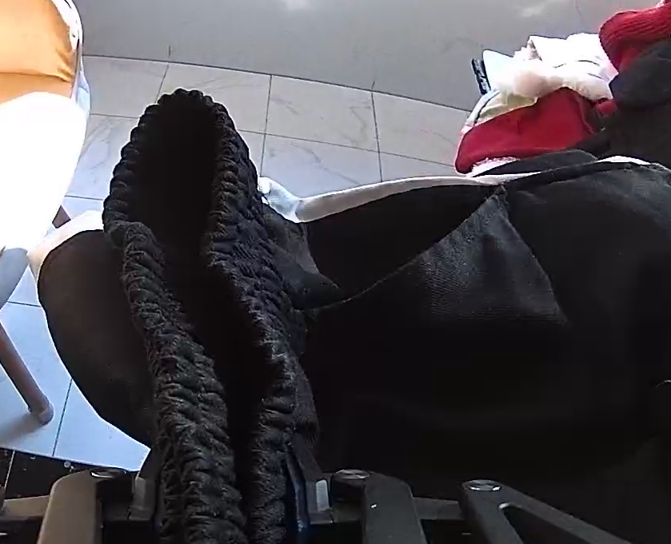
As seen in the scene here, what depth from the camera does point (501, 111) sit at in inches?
31.82

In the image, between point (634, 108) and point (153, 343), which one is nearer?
point (153, 343)

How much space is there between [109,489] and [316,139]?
158.1 centimetres

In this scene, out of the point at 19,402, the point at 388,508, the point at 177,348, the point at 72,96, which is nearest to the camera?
the point at 388,508

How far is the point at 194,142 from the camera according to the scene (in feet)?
0.459

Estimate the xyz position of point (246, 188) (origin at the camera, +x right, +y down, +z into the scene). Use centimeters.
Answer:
(-2.1, -2.0, 13.9)

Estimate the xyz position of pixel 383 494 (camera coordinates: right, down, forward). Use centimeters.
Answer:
(0.9, 3.6, 9.3)

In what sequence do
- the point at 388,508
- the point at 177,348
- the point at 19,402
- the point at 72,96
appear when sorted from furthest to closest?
the point at 19,402 > the point at 72,96 > the point at 177,348 > the point at 388,508

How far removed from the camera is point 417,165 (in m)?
1.650

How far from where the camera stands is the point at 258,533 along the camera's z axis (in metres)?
0.097

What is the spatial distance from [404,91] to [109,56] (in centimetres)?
90.5

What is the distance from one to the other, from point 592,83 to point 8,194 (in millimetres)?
752

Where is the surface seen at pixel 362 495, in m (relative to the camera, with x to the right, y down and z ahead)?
(0.005, 0.037, 0.094)

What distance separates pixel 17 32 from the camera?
0.727 meters

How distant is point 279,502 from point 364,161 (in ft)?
5.083

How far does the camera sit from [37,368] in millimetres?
1049

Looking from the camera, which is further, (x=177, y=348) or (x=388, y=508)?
(x=177, y=348)

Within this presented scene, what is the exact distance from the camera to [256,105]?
166.1cm

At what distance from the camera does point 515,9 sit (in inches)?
57.42

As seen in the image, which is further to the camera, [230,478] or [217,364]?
[217,364]

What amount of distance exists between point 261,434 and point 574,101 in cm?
71.3

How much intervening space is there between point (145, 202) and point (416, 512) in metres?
0.093

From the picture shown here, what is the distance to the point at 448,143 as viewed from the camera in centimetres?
174.5
